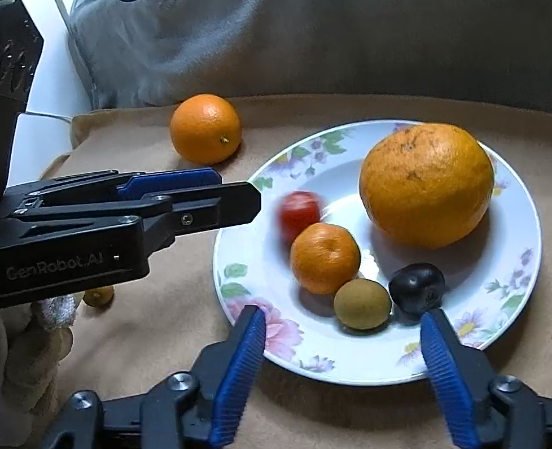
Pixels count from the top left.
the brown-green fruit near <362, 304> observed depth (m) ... 0.16
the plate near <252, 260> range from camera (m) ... 0.20
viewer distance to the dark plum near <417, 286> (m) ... 0.15
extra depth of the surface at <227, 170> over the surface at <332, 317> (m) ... 0.13
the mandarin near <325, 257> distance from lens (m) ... 0.17
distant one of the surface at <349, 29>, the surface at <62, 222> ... surface at <349, 29>
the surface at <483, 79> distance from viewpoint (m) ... 0.22
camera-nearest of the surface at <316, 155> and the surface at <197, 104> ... surface at <316, 155>
